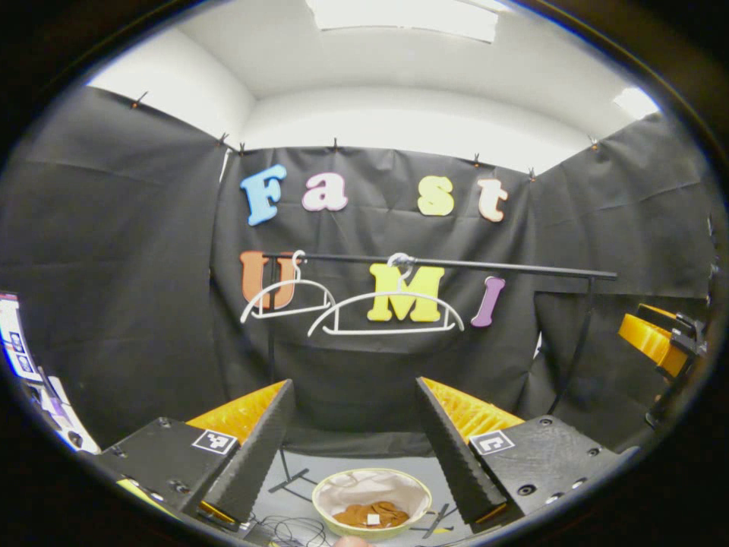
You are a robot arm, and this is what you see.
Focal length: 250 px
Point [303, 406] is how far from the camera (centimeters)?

I'd say 107.6 cm.

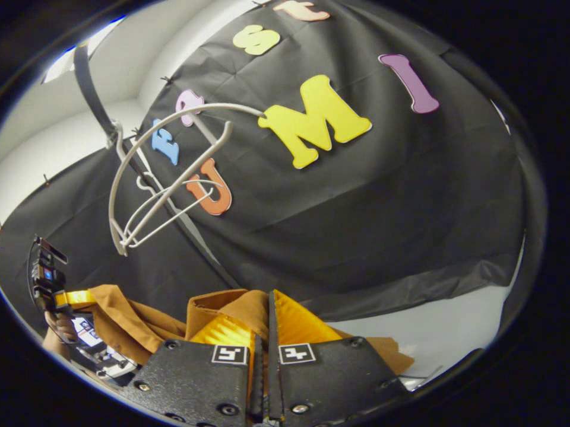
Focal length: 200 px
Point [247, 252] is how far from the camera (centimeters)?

I'd say 101.8 cm.

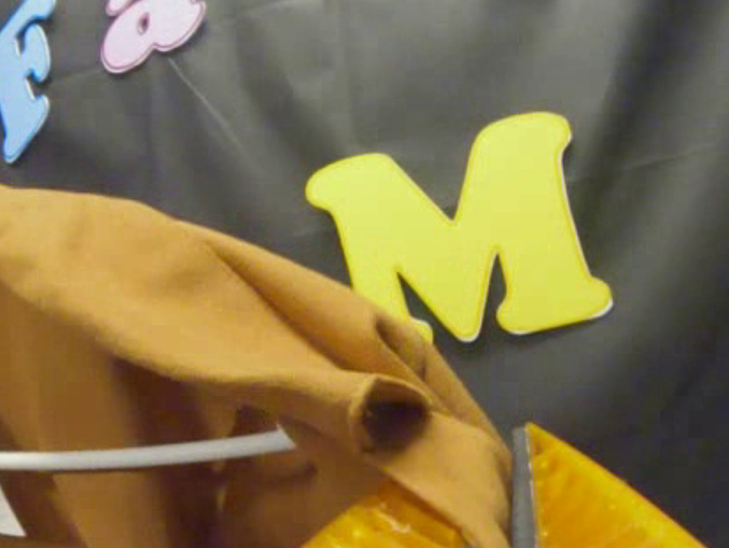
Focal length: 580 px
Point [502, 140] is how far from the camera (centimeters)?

I'd say 63.0 cm.

